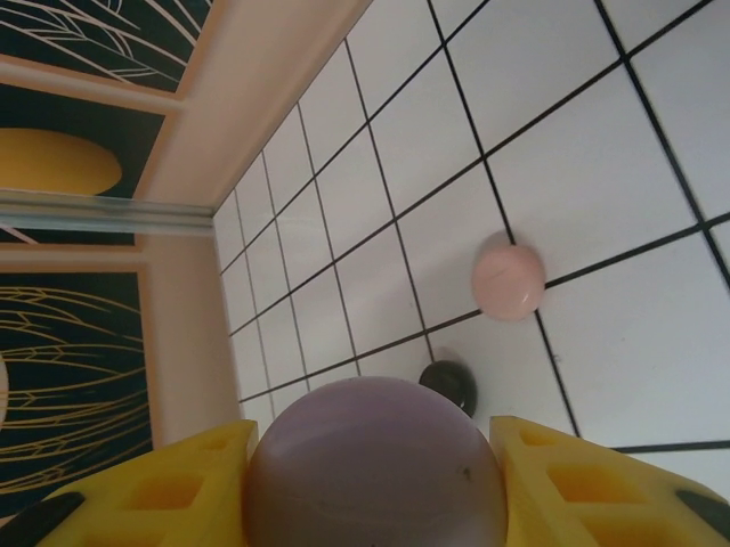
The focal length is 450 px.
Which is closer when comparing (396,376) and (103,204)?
(396,376)

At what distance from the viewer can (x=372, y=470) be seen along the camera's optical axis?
0.08 m

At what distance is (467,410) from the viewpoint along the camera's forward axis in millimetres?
317

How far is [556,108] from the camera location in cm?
27.3

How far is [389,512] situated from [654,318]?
21.7cm

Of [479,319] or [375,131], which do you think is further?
[375,131]

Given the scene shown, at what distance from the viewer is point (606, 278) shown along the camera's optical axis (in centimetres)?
25.2

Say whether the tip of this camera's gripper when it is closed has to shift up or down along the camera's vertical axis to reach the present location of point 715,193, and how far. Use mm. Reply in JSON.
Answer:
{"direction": "up", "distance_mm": 75}

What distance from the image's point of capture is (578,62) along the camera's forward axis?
0.856 ft

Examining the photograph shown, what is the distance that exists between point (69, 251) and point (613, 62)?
2.345 ft

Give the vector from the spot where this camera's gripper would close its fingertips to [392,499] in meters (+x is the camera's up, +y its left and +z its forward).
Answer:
(-0.002, -0.003, -0.018)

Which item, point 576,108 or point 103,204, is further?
point 103,204

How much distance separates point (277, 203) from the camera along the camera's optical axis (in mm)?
557

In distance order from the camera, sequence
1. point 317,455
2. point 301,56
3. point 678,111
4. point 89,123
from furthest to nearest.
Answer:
point 89,123
point 301,56
point 678,111
point 317,455

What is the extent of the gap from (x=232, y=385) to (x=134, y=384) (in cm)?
13.9

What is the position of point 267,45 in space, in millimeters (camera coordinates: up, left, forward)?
(248, 103, 476)

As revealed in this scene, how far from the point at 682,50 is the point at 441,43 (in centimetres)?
17.0

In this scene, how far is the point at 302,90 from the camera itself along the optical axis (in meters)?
0.51

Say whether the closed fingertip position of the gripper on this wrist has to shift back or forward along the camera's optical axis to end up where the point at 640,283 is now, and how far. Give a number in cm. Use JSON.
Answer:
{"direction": "forward", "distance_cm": 14.4}

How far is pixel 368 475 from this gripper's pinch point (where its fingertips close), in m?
0.02

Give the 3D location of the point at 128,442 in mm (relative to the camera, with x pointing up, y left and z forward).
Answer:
(-229, 330, 623)

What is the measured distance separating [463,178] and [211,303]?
554mm

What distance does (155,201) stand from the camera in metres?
0.73

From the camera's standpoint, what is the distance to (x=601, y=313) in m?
0.25

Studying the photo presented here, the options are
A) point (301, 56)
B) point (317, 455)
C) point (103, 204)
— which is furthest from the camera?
point (103, 204)

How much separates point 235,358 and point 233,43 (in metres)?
0.42

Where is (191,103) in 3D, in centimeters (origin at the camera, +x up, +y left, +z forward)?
(21.0, 20.8, 53.5)
